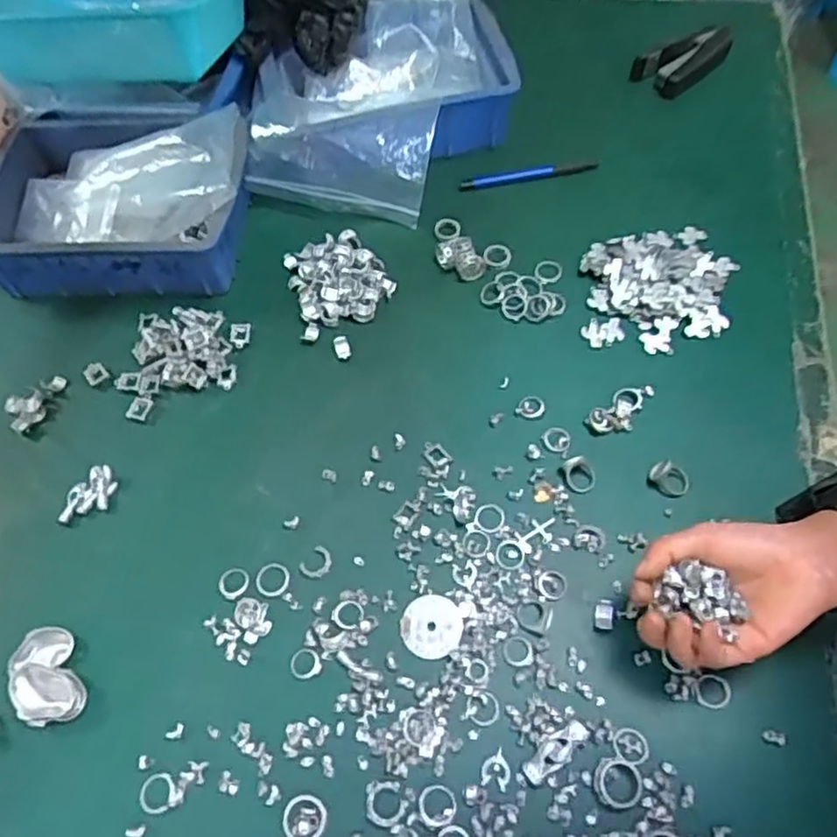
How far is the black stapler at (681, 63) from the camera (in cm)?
80.1
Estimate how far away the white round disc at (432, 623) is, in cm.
48.5
